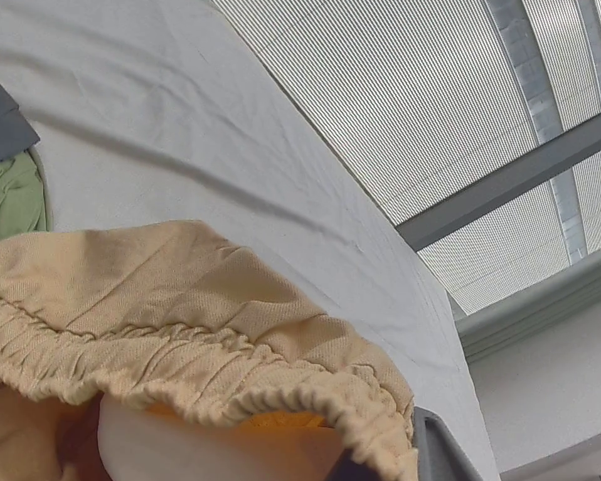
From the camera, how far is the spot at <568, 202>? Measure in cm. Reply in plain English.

The spot at <568, 202> is at a depth of 123.1 centimeters.

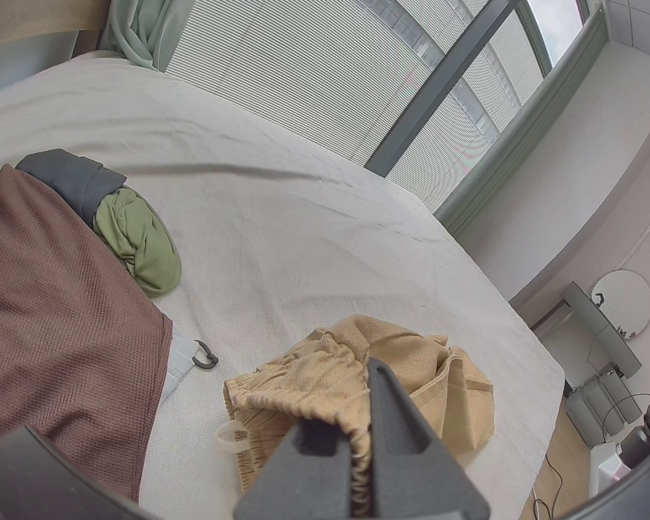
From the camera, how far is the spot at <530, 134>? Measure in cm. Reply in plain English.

The spot at <530, 134> is at a depth of 137.0 centimeters.

